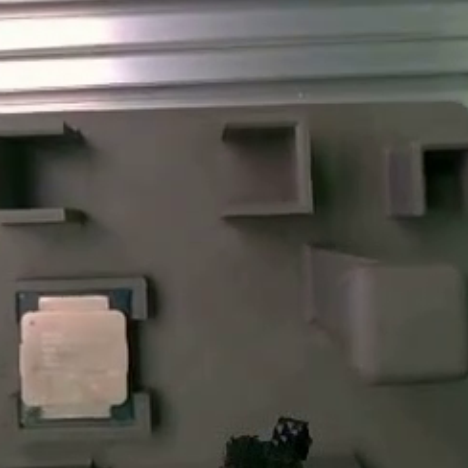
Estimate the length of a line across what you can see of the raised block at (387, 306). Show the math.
Physical size ≈ 2.9 cm
Edge pixels: (387, 263), (387, 382)
Size in pixels = 382 − 263 = 119 px
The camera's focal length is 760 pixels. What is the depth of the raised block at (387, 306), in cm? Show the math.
Depth = focal length × physical size ÷ size in pixels = 760 × 2.9 ÷ 119 = 18.5 cm
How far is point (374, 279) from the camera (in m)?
0.188
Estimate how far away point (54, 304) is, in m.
0.309
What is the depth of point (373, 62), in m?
0.339
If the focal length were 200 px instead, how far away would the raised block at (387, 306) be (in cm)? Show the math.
Depth = focal length × physical size ÷ size in pixels = 200 × 2.9 ÷ 119 = 4.9 cm
